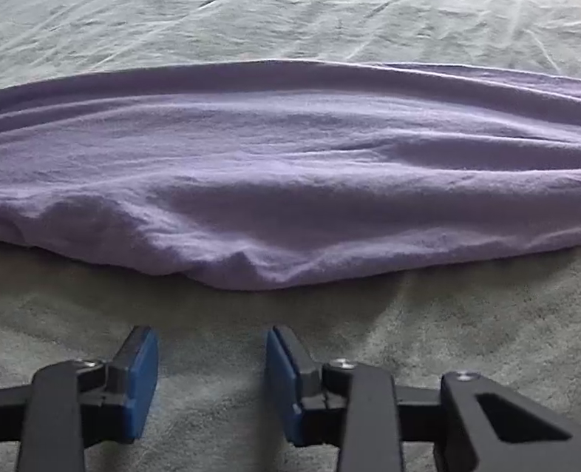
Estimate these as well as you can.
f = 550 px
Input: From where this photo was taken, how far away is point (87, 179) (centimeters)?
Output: I'd say 22.9 cm.
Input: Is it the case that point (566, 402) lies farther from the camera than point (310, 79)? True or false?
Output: false
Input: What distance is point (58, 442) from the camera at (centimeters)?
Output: Roughly 6.8 cm from the viewpoint.
